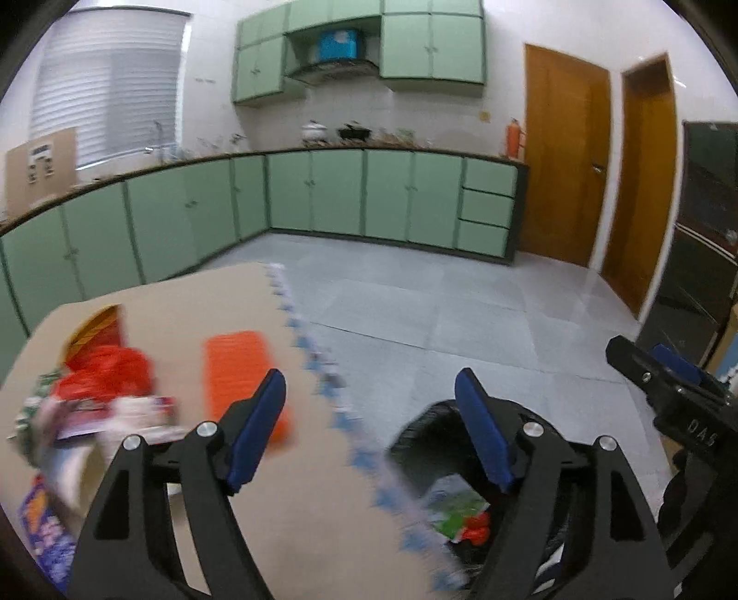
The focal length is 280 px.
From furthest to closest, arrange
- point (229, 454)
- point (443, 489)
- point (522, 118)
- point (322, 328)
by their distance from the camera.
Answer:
point (522, 118)
point (322, 328)
point (443, 489)
point (229, 454)

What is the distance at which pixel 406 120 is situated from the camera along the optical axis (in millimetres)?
2139

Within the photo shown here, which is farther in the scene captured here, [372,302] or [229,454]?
[372,302]

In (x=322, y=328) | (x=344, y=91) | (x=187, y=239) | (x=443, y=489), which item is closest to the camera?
(x=443, y=489)

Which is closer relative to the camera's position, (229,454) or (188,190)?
(229,454)

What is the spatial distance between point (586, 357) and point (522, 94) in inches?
85.89

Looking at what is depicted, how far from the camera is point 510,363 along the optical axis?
1015mm

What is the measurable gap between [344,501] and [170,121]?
2676 mm

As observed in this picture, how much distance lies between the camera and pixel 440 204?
190.3 cm

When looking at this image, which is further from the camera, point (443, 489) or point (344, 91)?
point (344, 91)

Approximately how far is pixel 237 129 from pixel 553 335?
124.31 inches

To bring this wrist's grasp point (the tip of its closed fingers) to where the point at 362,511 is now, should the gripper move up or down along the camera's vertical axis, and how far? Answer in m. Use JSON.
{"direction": "down", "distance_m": 0.094}

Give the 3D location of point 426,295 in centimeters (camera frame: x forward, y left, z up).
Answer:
(147.9, -28.6, 4.3)

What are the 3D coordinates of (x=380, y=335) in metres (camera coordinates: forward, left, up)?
(1.159, -0.031, -0.133)

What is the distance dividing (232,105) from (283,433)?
10.207 ft

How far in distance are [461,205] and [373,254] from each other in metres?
0.727

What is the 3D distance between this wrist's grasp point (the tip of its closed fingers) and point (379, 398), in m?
0.778

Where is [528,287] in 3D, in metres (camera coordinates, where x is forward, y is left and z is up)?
(1.638, -1.006, 0.100)

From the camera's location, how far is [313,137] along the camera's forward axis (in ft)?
7.041

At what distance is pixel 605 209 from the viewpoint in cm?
187.1

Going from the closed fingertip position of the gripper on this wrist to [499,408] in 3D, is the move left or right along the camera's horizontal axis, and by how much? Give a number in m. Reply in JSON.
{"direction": "right", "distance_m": 0.042}

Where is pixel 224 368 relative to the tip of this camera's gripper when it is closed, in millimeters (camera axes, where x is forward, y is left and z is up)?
(79, 123, -19)

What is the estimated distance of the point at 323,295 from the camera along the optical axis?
144.1 cm

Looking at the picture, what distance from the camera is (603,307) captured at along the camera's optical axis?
145.6 cm

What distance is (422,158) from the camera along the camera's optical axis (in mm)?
1785

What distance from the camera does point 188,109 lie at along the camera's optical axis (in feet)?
5.331

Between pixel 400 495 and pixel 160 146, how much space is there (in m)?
2.485
